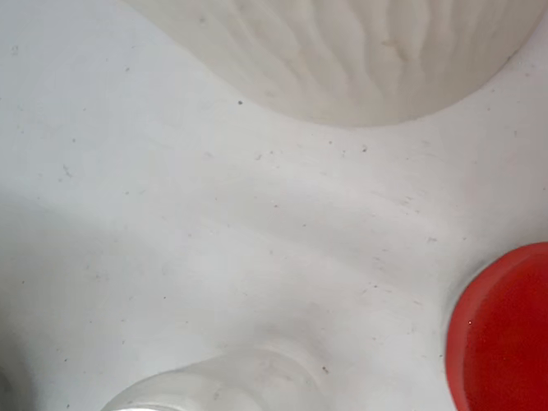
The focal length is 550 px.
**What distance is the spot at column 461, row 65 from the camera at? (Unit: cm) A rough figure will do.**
22

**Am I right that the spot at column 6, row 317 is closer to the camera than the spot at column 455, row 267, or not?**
No.

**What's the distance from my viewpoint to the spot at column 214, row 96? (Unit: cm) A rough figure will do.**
31

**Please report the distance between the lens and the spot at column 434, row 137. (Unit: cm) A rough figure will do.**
28

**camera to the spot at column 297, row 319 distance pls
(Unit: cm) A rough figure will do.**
29

